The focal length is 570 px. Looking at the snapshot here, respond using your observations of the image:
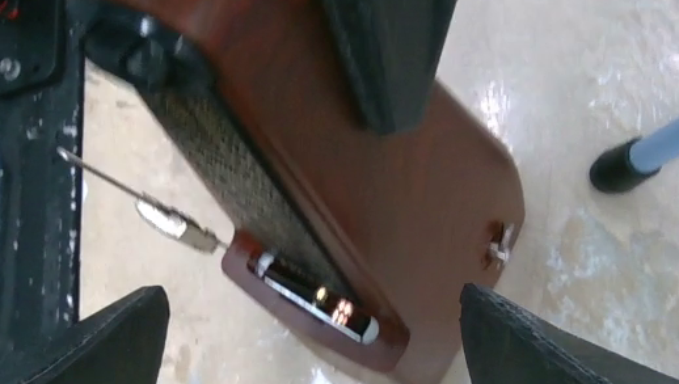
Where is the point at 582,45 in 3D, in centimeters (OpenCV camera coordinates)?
(11.5, -6.9, 28.0)

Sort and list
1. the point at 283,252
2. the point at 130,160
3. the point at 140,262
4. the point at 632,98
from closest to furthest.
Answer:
1. the point at 283,252
2. the point at 632,98
3. the point at 140,262
4. the point at 130,160

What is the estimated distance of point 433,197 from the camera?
0.167 m

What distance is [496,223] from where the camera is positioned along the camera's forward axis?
0.216 m

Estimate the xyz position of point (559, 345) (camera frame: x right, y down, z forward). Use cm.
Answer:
(3.9, 2.7, 10.0)

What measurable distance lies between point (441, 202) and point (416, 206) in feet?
0.048

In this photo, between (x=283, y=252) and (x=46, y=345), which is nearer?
(x=46, y=345)

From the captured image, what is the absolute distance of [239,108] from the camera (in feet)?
0.331

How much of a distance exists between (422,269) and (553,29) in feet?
0.554

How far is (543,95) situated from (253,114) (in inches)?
8.25

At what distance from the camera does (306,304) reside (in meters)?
0.201

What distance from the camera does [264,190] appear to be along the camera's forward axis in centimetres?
13.0

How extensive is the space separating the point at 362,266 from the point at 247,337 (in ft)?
0.480

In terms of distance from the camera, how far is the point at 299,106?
109 mm

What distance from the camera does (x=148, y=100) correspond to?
0.378ft

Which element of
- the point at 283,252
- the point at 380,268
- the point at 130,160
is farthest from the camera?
the point at 130,160

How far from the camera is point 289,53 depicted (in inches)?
4.02

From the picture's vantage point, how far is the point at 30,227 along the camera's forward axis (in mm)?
339

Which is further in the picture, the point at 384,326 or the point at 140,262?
the point at 140,262

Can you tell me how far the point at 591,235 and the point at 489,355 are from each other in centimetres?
14.7

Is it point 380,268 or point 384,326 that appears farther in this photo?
point 384,326

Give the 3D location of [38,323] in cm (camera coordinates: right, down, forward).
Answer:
(-17.3, 7.5, 31.5)
